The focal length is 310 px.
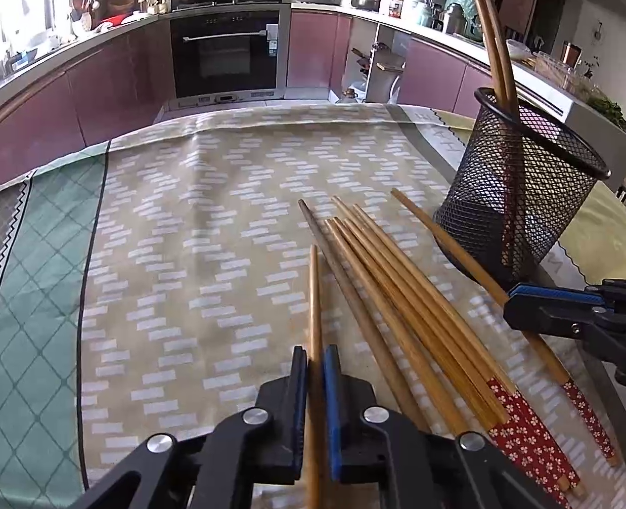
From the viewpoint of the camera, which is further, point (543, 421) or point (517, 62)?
point (517, 62)

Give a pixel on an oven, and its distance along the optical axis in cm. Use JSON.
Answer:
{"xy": [228, 49], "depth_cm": 177.2}

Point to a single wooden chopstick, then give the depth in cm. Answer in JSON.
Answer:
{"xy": [314, 333], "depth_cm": 13.4}

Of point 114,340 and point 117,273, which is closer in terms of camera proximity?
point 114,340

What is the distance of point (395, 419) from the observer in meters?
0.073

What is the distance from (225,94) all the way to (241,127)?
216.8 cm

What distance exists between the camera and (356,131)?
0.271 m

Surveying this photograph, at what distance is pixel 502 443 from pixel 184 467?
0.417ft

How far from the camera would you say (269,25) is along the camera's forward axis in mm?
1695

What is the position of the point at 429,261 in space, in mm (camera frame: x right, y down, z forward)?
(69, 4, 176)

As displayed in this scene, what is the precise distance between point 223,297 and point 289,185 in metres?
0.097

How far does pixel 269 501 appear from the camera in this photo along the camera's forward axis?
0.286 feet

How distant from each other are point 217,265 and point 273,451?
0.110 meters

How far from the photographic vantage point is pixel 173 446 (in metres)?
0.060

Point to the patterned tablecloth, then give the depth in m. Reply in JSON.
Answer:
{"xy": [190, 231], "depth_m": 0.173}

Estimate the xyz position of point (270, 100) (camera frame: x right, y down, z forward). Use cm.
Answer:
(-31.6, -115.2, 211.9)

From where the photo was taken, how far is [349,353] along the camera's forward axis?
13.3 cm

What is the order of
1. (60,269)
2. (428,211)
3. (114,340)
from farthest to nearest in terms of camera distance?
(428,211)
(60,269)
(114,340)

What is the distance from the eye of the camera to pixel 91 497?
0.038 metres

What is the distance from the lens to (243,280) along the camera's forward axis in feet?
0.508
